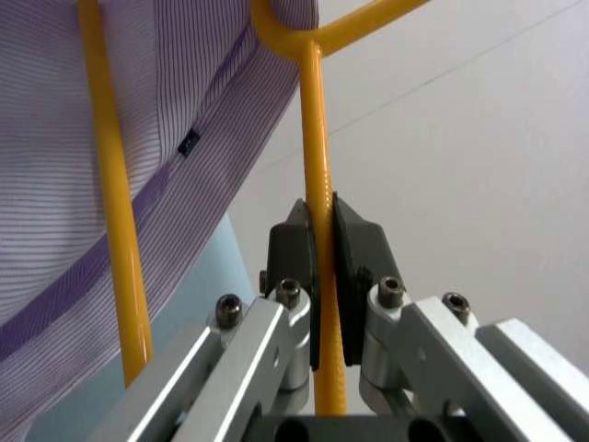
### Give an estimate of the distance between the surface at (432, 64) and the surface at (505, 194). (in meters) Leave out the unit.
0.275

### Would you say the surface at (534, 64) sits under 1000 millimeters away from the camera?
Yes.

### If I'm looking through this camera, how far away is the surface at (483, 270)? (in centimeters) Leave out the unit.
62.3

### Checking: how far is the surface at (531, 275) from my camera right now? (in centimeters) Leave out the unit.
63.7

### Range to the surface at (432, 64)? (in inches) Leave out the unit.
27.2

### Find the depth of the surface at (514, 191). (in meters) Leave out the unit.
0.655

